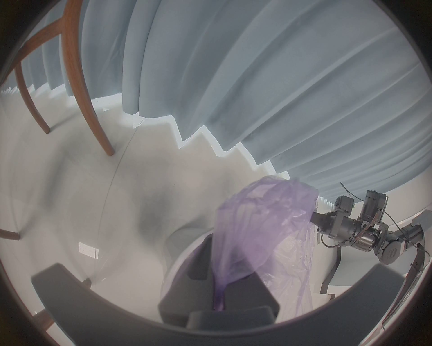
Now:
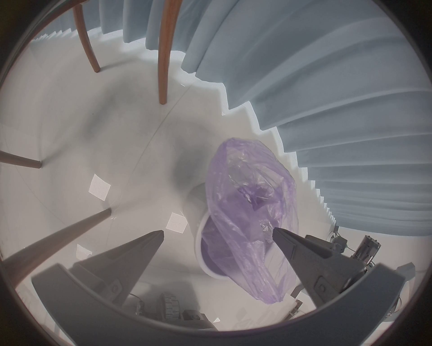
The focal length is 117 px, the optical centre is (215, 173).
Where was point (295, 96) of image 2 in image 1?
[247, 104]
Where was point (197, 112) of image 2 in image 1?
[150, 153]
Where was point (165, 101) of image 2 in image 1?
[112, 151]
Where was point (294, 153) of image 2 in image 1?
[268, 161]
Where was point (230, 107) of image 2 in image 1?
[184, 138]
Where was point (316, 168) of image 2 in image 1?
[295, 168]
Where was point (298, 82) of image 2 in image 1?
[246, 88]
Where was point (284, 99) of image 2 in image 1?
[237, 112]
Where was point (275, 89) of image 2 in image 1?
[225, 104]
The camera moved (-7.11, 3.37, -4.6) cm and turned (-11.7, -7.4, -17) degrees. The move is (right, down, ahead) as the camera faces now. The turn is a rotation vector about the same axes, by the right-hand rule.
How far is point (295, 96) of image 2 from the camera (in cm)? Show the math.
Same point in image 1: (247, 104)
Lens distortion: too large to triangulate
Estimated depth ≈ 32.7 cm
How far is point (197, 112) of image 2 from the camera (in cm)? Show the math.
Same point in image 1: (150, 153)
Lens distortion: too large to triangulate
Estimated depth ≈ 42.5 cm
